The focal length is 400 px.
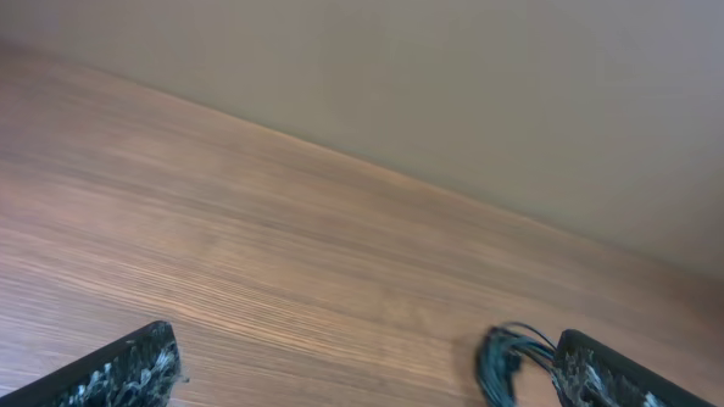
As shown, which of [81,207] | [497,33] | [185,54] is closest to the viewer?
[81,207]

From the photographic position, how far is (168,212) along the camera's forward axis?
373mm

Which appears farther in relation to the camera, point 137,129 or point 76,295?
point 137,129

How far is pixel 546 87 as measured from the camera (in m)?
0.567

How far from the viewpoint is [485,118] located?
0.597 meters

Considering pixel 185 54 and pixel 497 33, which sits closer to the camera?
pixel 497 33

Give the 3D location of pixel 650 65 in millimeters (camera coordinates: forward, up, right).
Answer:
(544, 195, 407)

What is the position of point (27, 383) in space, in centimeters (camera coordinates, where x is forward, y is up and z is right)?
(21.7, -9.8, -18.2)

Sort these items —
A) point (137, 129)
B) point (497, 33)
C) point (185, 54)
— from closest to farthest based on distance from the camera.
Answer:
point (137, 129) → point (497, 33) → point (185, 54)

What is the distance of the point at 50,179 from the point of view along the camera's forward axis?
1.167 feet

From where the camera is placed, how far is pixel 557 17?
0.520m

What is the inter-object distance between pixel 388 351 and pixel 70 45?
61.3cm

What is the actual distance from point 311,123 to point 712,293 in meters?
0.752

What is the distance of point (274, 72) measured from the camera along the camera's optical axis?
57.9 cm

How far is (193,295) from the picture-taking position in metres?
0.303

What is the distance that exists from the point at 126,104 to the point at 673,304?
2.728ft

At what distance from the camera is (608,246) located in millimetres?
684

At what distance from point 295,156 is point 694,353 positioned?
1.893 feet

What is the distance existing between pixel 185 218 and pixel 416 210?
29.9 cm

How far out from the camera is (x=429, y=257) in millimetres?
460

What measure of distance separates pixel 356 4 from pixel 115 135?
0.339 meters

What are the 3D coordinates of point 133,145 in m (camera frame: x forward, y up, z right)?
(0.447, 0.065, -0.256)

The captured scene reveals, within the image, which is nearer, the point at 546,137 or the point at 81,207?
the point at 81,207
